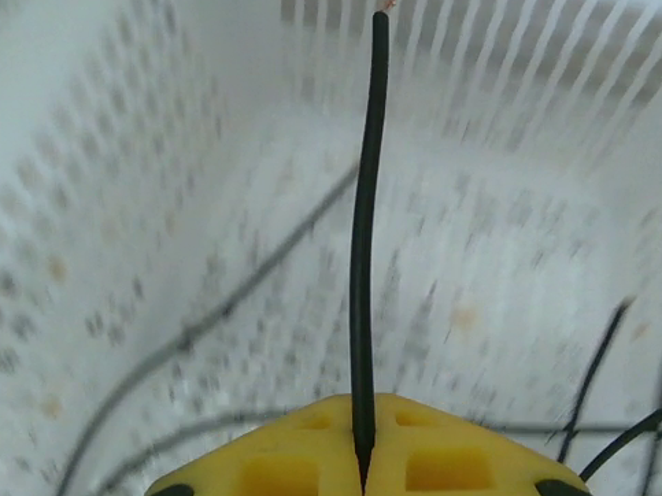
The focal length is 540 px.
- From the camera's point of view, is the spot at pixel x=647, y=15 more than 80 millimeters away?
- Yep
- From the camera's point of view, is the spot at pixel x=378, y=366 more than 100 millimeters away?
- Yep
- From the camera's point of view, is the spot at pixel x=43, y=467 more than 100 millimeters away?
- Yep
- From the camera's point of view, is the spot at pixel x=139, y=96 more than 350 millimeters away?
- Nope
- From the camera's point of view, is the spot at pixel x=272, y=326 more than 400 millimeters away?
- Nope
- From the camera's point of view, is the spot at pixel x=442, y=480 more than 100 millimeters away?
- Nope
